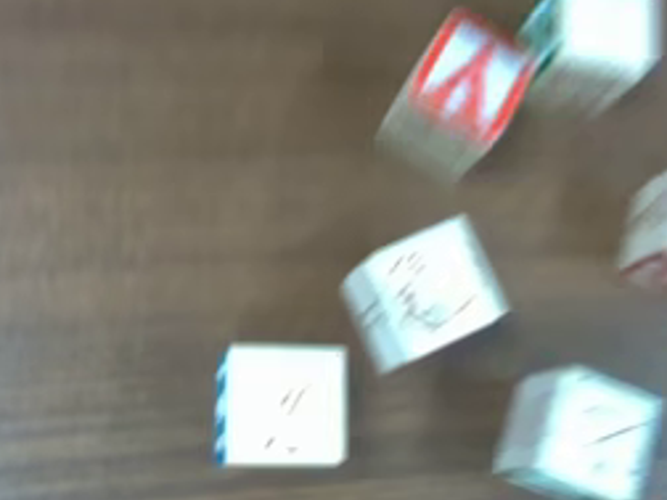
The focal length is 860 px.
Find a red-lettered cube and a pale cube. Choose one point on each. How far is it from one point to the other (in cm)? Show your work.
Red-lettered cube: pixel (461, 96), depth ≈ 24.0 cm
Pale cube: pixel (424, 297), depth ≈ 22.8 cm
Difference in the image plane ≈ 5.8 cm
Depth difference = 24.0 - 22.8 = 1.2 cm
Distance = √(difference in the image plane² + depth difference²) = √(5.8² + 1.2²) = 5.9 cm
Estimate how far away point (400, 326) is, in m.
0.227
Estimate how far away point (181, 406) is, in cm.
24.0
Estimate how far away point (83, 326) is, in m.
0.239
